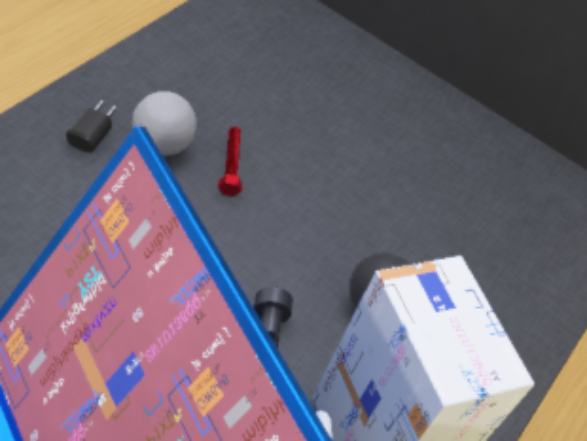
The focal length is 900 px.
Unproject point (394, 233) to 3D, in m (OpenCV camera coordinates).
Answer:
(0.091, 0.012, 0.817)

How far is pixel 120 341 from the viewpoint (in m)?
0.541

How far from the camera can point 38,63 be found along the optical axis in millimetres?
2131

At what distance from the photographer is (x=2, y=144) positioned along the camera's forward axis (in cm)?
77.7

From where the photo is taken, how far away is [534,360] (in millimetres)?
762

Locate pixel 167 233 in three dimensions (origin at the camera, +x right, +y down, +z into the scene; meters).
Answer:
(-0.073, 0.008, 0.523)

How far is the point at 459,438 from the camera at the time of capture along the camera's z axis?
1.877 feet

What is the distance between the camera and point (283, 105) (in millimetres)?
891

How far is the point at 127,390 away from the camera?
533 mm

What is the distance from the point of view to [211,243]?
50.6 cm

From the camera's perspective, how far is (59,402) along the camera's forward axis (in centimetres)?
57.3
